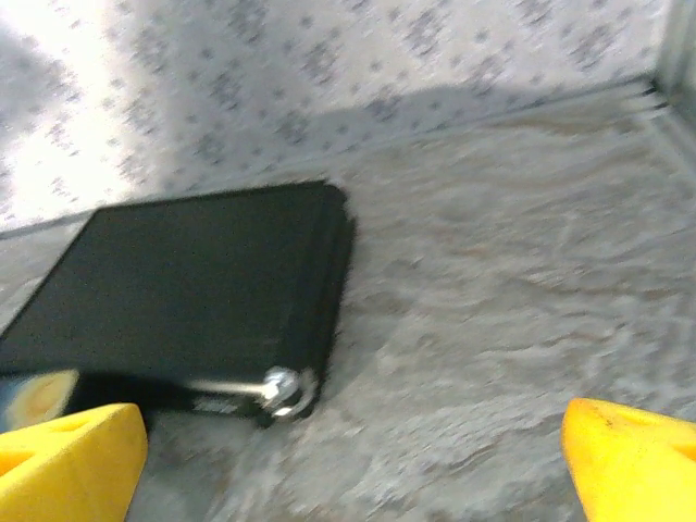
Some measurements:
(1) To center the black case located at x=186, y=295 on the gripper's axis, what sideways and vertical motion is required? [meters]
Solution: Move the gripper 0.129 metres to the left and 0.096 metres down.
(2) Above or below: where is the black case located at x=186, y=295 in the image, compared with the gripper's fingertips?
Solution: The black case located at x=186, y=295 appears above the gripper's fingertips in the image.
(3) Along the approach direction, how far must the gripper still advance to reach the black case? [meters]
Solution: 0.224 metres forward.
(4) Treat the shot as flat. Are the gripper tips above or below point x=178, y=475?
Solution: The gripper tips appear above point x=178, y=475 in the shot.
